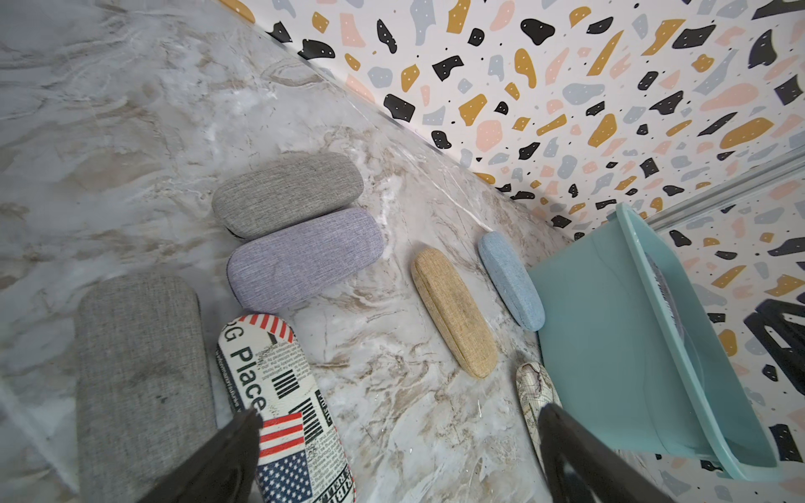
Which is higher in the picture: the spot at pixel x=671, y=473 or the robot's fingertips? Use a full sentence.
The robot's fingertips are higher in the picture.
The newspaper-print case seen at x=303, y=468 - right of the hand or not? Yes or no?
No
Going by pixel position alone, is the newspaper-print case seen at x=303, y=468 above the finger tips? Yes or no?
No.
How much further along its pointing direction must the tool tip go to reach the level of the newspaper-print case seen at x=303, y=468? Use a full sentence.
Counting only the direction the gripper points, the newspaper-print case seen at x=303, y=468 is ahead of the jaw tips by 51 mm.
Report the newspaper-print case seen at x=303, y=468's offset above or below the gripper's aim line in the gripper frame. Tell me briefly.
Shift 119 mm down.
